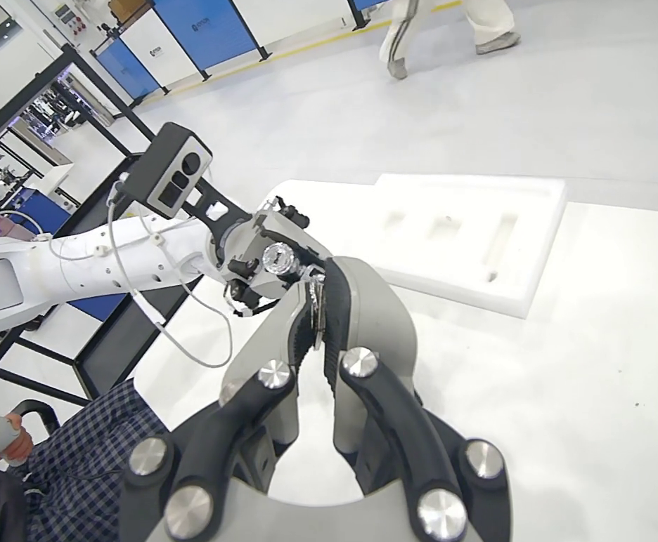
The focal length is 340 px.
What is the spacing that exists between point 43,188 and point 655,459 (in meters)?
3.299

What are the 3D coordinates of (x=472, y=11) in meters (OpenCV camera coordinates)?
(0.746, -1.360, 1.703)

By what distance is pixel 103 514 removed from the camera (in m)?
0.598

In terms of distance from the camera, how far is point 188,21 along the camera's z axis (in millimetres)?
3849

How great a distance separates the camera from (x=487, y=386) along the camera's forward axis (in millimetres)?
392

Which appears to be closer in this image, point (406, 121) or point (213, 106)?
point (406, 121)

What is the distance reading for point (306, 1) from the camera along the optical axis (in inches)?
122.44

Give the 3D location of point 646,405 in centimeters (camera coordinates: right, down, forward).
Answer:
(32.1, 13.6, 31.1)

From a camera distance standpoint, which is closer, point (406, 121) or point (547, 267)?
point (547, 267)

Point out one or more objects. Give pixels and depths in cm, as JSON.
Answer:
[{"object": "key", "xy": [320, 319], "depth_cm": 11.6}]

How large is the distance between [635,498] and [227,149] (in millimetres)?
3002

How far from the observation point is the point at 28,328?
2546mm

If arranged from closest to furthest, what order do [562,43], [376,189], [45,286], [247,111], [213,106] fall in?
[45,286] < [376,189] < [562,43] < [247,111] < [213,106]

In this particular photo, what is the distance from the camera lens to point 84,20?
4.571m

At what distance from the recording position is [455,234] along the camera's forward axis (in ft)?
1.657

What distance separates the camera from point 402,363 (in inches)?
3.68

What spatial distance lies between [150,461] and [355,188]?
0.687 metres

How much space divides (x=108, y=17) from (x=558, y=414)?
21.198ft
